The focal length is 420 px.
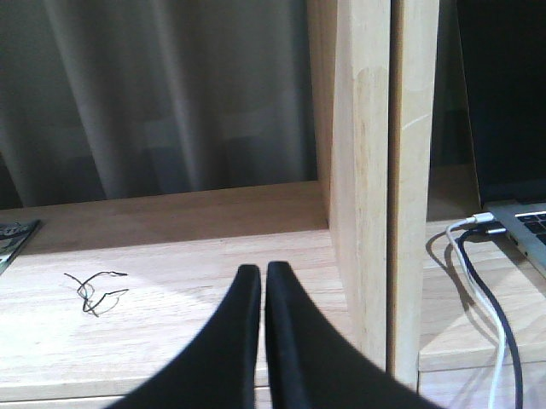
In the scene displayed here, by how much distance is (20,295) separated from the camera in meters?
0.410

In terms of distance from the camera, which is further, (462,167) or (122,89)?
(122,89)

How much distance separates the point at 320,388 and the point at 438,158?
561mm

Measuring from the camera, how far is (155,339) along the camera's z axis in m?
0.338

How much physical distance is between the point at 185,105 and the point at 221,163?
102 mm

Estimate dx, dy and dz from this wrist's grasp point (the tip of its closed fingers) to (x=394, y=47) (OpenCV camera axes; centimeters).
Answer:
(6.5, -10.0, 9.2)

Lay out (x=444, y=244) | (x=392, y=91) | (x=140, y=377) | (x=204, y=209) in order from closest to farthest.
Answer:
(x=392, y=91) → (x=140, y=377) → (x=444, y=244) → (x=204, y=209)

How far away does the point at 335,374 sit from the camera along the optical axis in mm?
66

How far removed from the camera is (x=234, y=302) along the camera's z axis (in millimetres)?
92

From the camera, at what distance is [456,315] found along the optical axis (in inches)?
12.84

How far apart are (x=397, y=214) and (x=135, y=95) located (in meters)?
0.460

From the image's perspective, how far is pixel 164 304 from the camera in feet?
1.226

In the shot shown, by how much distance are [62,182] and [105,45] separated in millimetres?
235

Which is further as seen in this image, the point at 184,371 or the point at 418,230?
the point at 418,230

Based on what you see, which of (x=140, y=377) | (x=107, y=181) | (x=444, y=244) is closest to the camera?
(x=140, y=377)

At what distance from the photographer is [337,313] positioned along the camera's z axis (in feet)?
1.104

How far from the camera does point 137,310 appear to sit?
1.219ft

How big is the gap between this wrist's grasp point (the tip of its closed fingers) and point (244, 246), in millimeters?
325

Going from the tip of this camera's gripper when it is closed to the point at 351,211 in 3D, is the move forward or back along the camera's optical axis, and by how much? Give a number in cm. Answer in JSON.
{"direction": "forward", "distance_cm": 14.3}

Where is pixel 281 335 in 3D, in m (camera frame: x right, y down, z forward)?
(0.003, 0.028, 0.080)

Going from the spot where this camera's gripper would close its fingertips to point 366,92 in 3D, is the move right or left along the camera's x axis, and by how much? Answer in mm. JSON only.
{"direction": "right", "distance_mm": 52}

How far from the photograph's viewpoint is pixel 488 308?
0.315 m

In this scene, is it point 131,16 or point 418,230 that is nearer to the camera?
point 418,230

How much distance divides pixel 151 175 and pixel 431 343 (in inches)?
18.74

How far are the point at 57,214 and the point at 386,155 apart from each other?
0.477 meters

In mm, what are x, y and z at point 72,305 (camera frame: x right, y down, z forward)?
(-174, 109, 387)

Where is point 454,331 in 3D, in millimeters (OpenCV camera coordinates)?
(141, 107, 314)
